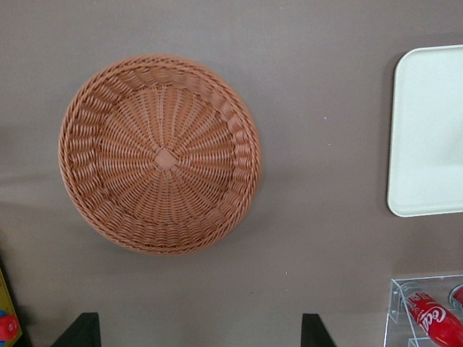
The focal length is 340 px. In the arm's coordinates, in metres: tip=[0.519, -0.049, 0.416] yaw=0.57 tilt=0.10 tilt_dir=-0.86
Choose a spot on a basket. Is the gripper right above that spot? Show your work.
Basket: at (160, 152)
Where the gripper would land: (216, 175)
Gap right in the picture ~ -0.086 m
Gap up in the picture ~ 0.038 m
Picture right, in the arm's axes = (cos(yaw), sin(yaw)) = (cos(0.57), sin(0.57)) = (0.842, 0.540)
Picture up, in the arm's axes = (-sin(yaw), cos(yaw)) = (-0.540, 0.842)
Move = gap right * picture right + gap up * picture up = -0.086 * (0.842, 0.540) + 0.038 * (-0.540, 0.842) = (-0.093, -0.014) m
Goal = tip + move = (0.519, -0.049) + (-0.093, -0.014) = (0.426, -0.063) m
Length of the move = sqrt((-0.093)**2 + (-0.014)**2) = 0.094 m
Lined up (within 0.02 m)? 0.094 >= 0.02, so no
